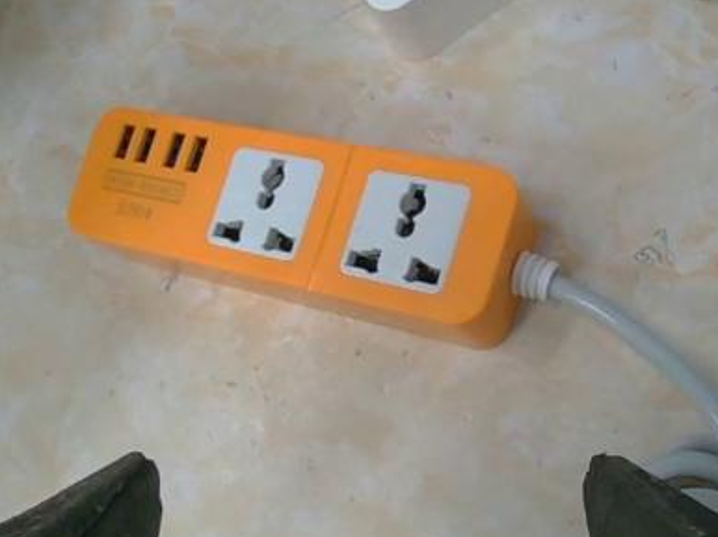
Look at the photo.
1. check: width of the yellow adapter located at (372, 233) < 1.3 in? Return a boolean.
False
